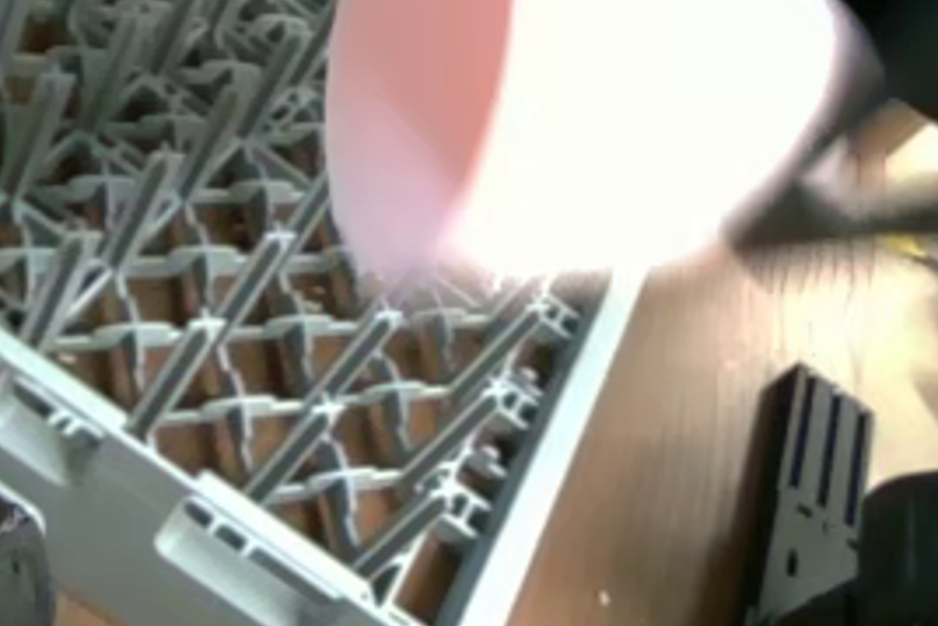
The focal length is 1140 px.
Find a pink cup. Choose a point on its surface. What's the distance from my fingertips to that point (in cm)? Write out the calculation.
Where the fingertips would meet: pixel (547, 572), depth ≈ 9.5 cm
Pink cup: pixel (593, 61), depth ≈ 17.2 cm
Forward = object depth − fingertip depth = 17.2 − 9.5 = 7.7 cm
Right of the fingertips ≈ 0.6 cm
Down from the fingertips ≈ -5.0 cm
Distance = √(forward² + right² + down²) = √(7.7² + 0.6² + (-5.0)²) = 9.2 cm
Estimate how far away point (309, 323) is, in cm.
51.6
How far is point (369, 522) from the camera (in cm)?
48.7
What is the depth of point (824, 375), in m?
0.726
